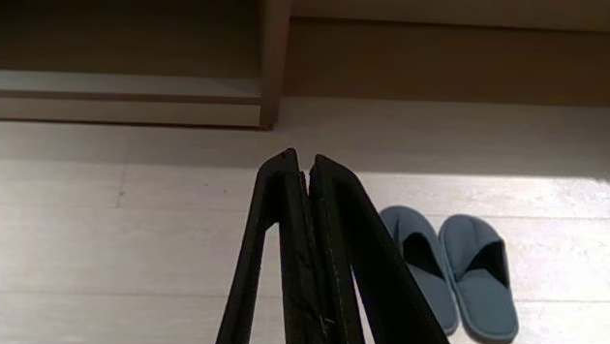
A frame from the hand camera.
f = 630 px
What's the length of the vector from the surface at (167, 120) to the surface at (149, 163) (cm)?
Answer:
12.5 cm.
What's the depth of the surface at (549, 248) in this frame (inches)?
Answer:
43.8 in.
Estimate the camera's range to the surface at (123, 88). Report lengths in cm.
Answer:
122.5 cm.
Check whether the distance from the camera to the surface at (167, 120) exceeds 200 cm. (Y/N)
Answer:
N.
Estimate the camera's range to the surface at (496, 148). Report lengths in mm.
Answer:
1329 mm.
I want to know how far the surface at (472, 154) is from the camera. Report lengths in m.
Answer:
1.307 m.
